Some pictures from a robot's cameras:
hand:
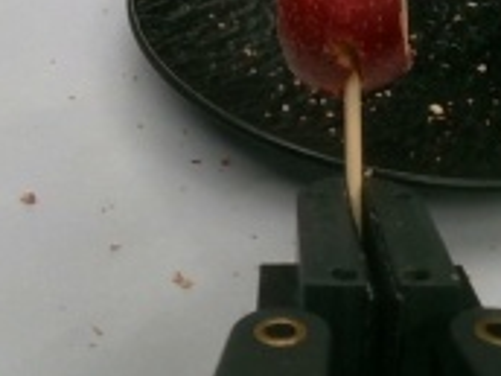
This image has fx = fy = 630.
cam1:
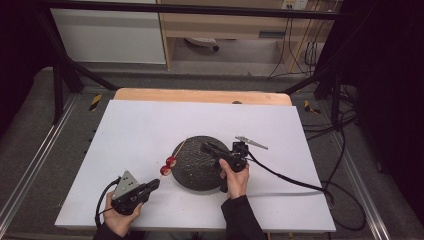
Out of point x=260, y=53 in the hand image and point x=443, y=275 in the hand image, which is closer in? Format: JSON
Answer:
{"value": "point x=443, y=275 in the hand image"}
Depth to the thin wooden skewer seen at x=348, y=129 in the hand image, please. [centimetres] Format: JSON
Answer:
{"value_cm": 10.8}
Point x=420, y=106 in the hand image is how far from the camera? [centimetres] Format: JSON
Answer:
{"value_cm": 20.7}
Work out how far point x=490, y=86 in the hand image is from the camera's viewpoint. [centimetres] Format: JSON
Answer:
{"value_cm": 21.7}
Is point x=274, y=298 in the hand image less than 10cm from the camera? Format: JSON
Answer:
{"value": true}
